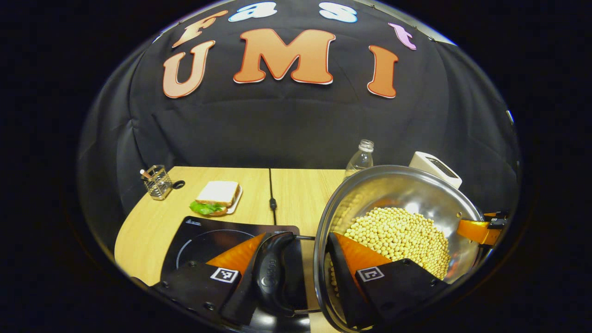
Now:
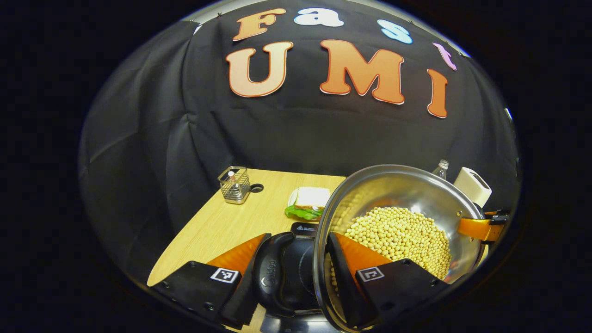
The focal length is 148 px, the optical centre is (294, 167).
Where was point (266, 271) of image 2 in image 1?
on the gripper
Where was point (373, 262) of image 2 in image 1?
on the gripper
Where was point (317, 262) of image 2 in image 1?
on the gripper
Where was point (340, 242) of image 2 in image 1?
on the gripper
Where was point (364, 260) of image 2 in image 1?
on the gripper
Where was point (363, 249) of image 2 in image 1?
on the gripper
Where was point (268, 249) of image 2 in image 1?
on the gripper
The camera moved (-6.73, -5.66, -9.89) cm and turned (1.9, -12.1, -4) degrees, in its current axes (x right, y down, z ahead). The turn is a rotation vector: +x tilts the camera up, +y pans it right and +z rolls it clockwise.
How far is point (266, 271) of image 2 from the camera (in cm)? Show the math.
Match in image 1: it moves with the camera, so can't triangulate
Estimated depth: about 7.0 cm
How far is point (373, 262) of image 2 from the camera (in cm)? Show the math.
Match in image 1: it moves with the camera, so can't triangulate
Estimated depth: about 6.7 cm
